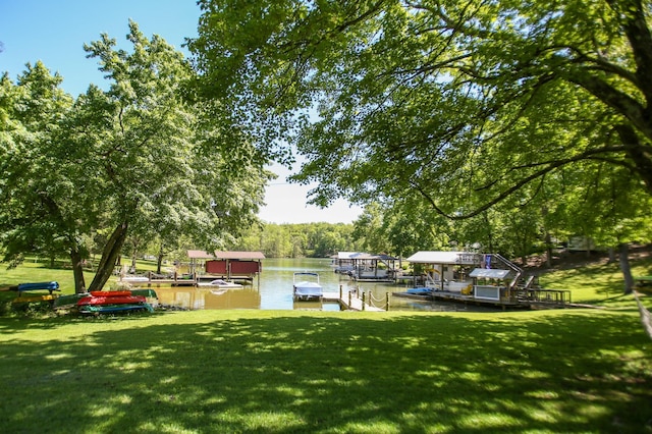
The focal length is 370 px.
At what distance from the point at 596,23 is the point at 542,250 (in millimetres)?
41188

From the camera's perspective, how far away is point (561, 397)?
15.4ft

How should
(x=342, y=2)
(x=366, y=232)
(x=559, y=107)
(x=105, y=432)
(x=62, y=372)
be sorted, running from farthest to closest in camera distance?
(x=366, y=232), (x=559, y=107), (x=342, y=2), (x=62, y=372), (x=105, y=432)

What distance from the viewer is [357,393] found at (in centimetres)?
473

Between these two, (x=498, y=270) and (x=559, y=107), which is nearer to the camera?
(x=559, y=107)

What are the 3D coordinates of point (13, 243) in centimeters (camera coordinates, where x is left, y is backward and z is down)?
(1076, -1272, 93)

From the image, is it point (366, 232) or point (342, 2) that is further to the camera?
point (366, 232)

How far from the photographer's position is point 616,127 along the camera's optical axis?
27.6ft

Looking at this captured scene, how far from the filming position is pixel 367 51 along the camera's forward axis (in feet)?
28.8

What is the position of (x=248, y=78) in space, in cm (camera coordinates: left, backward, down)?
(165, -780, -292)

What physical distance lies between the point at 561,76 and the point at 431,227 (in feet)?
148

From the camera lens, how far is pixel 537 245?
36250mm

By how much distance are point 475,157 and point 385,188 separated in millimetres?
3242

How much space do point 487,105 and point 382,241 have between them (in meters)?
62.3

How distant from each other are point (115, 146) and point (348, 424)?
43.9 ft

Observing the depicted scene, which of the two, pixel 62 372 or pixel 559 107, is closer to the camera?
pixel 62 372

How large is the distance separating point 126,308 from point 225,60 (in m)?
11.5

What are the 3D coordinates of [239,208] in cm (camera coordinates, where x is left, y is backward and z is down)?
(407, -1745, -41)

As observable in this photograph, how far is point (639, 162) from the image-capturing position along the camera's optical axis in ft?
24.1

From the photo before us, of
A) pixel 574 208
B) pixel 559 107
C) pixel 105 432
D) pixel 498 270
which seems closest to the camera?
pixel 105 432

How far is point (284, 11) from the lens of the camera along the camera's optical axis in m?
6.31

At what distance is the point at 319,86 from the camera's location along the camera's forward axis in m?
9.92

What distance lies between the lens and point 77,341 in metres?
8.15
